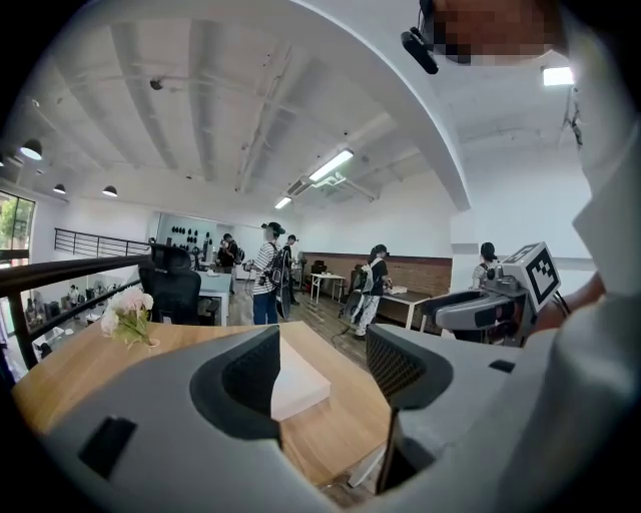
Is a white box in the frame? (yes/no) -> yes
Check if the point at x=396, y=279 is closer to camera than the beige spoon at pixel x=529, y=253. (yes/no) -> I can't tell, because I don't see any beige spoon.
From where this photo was taken, how far away is the point at x=395, y=126 (m)? -> The estimated depth of the point at x=395, y=126 from the camera is 1.78 m.
Depth of the point at x=262, y=250 from the viewer (m)? -> Seen from the camera, the point at x=262, y=250 lies at a depth of 1.79 m.
